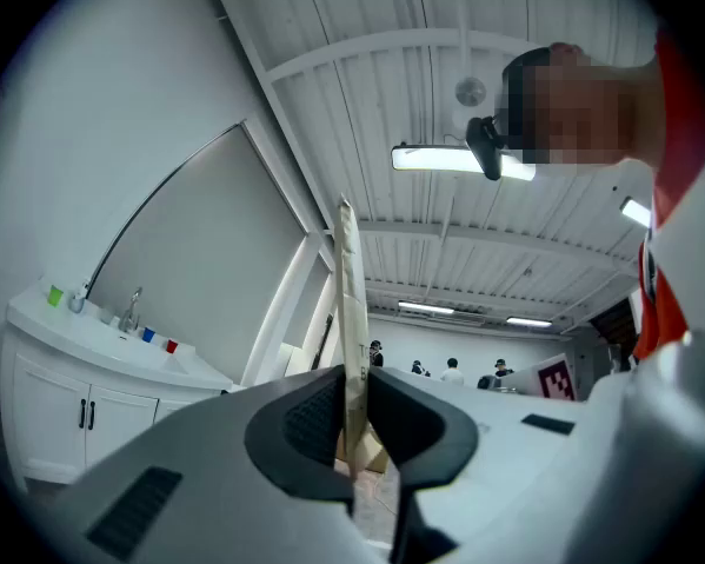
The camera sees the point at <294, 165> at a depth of 170 cm.
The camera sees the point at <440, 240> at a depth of 205 cm.
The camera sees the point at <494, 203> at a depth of 155 cm.
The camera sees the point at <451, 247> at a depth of 240 cm.
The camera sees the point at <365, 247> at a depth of 301 cm.
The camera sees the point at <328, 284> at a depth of 326 cm.
